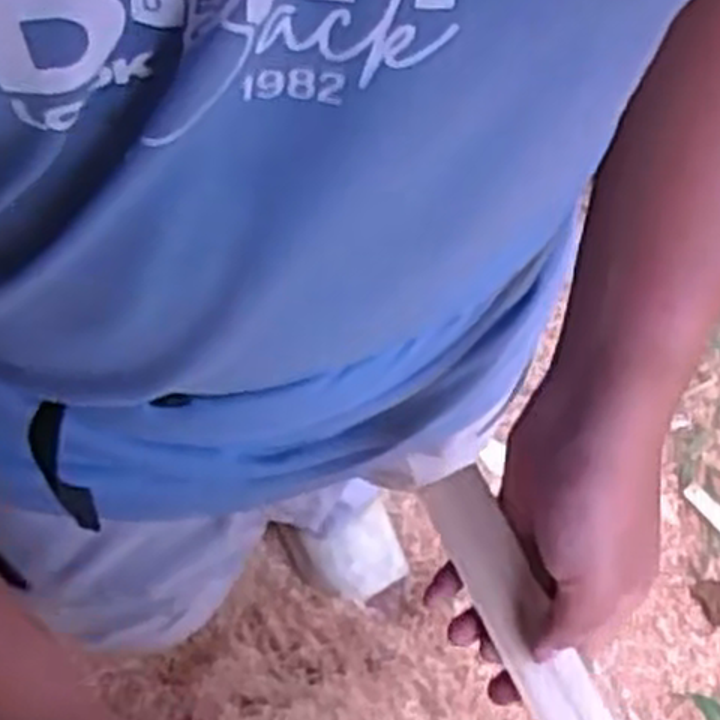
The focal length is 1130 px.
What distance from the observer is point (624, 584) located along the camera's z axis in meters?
0.500

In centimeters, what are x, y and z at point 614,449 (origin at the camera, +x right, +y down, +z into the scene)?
(10.9, 3.8, 48.3)

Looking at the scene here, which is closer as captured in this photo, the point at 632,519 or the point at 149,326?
the point at 149,326

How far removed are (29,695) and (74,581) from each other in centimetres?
25.1

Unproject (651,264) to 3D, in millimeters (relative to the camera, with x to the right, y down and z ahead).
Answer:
(125, -41, 477)

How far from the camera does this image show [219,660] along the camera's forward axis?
1.265 meters

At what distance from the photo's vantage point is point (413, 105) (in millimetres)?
307

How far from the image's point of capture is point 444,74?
0.296 m

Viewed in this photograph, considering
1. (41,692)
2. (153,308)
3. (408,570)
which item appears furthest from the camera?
(408,570)

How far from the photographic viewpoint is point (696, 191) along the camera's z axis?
473 mm

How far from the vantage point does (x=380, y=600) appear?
137.2 centimetres

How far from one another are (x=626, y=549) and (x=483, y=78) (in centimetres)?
26.4

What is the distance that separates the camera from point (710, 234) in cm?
47.4

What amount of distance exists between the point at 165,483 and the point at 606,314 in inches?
10.55

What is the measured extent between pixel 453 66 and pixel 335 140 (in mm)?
43

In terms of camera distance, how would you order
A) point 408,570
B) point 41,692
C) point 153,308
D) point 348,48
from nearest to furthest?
point 348,48 → point 153,308 → point 41,692 → point 408,570

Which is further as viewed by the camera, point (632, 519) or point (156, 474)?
point (156, 474)

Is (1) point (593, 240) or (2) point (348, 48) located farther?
(1) point (593, 240)

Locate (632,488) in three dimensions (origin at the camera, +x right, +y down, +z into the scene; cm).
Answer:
(11.7, 5.5, 48.6)

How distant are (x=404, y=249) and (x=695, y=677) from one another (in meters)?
1.286

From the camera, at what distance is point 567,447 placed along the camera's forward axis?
496 mm

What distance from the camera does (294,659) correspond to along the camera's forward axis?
1.298 m

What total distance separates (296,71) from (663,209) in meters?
0.233
